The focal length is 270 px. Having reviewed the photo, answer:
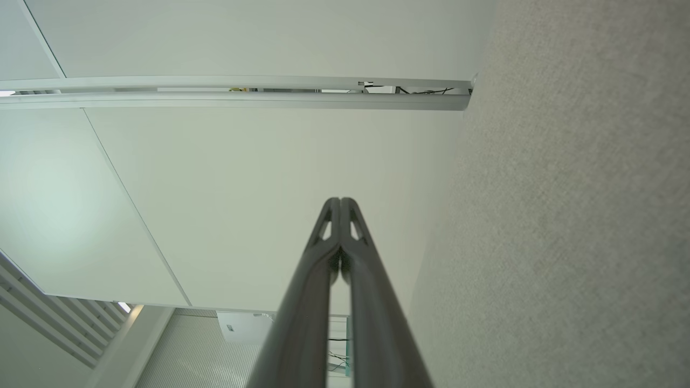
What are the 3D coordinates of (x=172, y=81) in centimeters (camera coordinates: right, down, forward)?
(-43.9, -28.5, 67.5)

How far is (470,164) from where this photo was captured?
0.321m

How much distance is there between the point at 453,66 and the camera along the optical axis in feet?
1.981

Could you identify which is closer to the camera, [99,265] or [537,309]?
[537,309]

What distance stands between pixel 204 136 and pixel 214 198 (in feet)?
0.745

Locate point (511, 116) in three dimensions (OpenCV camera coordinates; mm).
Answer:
(152, -68, 236)

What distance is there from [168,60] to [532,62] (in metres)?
0.778

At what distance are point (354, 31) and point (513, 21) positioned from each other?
0.412 meters

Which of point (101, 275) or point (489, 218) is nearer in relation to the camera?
point (489, 218)

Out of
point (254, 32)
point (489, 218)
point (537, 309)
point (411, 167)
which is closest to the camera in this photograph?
point (537, 309)

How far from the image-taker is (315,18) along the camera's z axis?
576mm

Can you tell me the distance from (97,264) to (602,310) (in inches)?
65.52

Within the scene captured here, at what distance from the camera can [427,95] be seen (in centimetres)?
64.8

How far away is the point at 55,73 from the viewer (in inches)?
27.46

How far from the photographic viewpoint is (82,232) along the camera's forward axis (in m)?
1.060

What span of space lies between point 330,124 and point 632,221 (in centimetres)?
63.5

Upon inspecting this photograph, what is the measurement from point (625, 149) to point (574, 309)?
0.099 metres

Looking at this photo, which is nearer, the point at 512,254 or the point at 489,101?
the point at 512,254

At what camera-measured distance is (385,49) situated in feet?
1.958

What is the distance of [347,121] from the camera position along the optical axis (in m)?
0.696

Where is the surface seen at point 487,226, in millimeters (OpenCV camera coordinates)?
(148, 36, 271)

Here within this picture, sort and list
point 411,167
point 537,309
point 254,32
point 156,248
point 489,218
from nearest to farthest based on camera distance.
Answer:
point 537,309 < point 489,218 < point 254,32 < point 411,167 < point 156,248

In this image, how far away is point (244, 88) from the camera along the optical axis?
2.247ft
